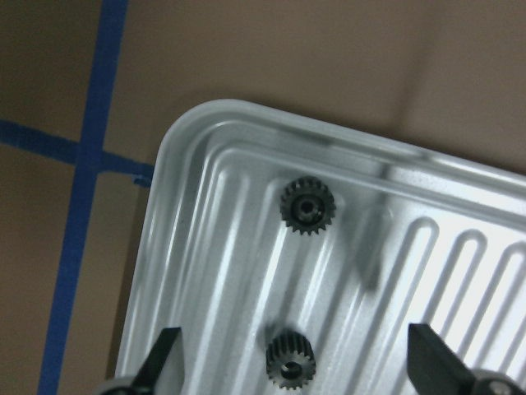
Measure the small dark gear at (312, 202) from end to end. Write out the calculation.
Real size ≈ 2.1 cm
Endpoints: (282, 218), (331, 194)
Size in pixels = √((331 − 282)² + (218 − 194)²) = 55 px
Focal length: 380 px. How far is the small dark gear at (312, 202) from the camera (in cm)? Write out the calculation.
Depth = focal length × real size ÷ size in pixels = 380 × 2.1 ÷ 55 = 14.5 cm
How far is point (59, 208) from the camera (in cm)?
16.3
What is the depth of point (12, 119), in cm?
15.6
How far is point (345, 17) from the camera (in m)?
0.138
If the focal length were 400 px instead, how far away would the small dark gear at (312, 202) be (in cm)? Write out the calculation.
Depth = focal length × real size ÷ size in pixels = 400 × 2.1 ÷ 55 = 15.3 cm
